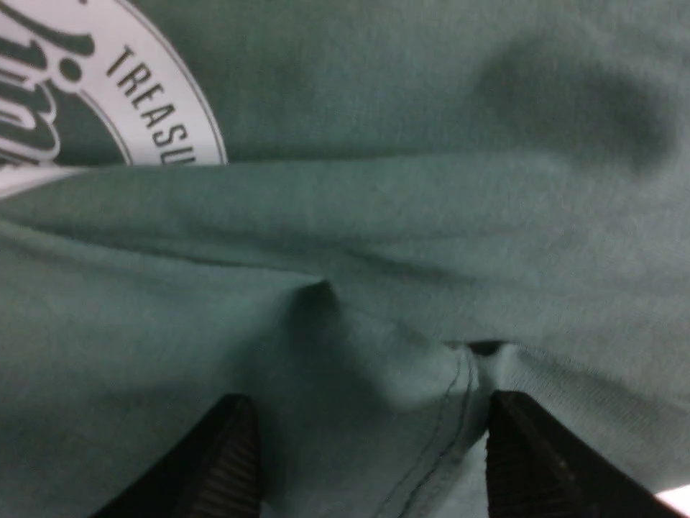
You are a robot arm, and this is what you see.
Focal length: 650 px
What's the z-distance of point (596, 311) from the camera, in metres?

0.131 metres

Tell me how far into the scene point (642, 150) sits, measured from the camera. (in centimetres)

11.6 centimetres

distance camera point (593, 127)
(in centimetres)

11.8 centimetres

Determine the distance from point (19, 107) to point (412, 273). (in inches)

3.0 inches

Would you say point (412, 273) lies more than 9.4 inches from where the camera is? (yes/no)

No

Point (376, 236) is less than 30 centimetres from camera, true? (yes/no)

Yes

